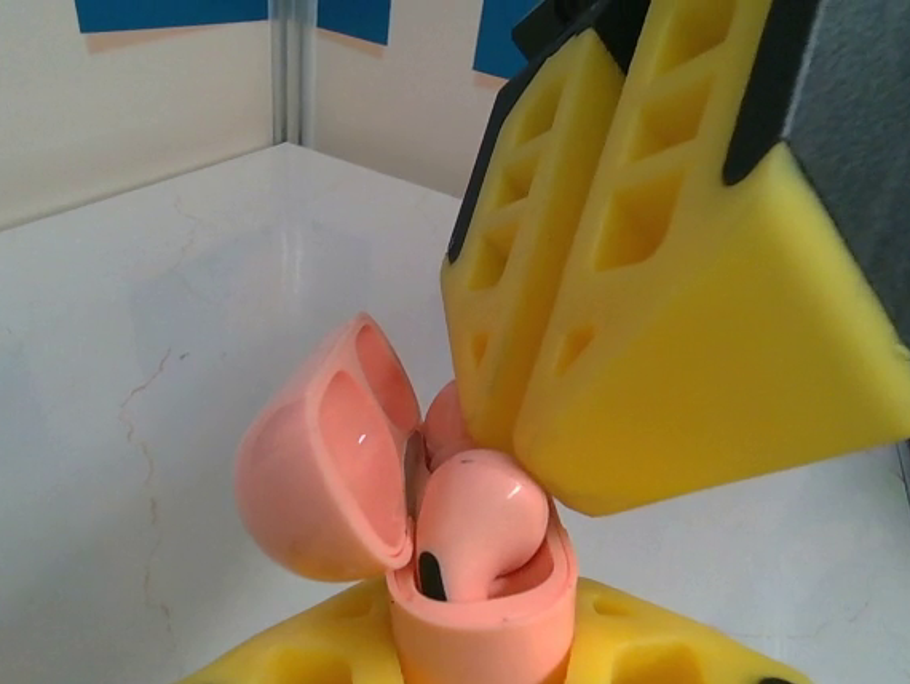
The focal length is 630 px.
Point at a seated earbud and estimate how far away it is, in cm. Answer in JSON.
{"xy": [482, 520], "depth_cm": 6.7}
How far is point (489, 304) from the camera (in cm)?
8.7
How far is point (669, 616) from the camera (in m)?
0.075
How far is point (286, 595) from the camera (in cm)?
29.0
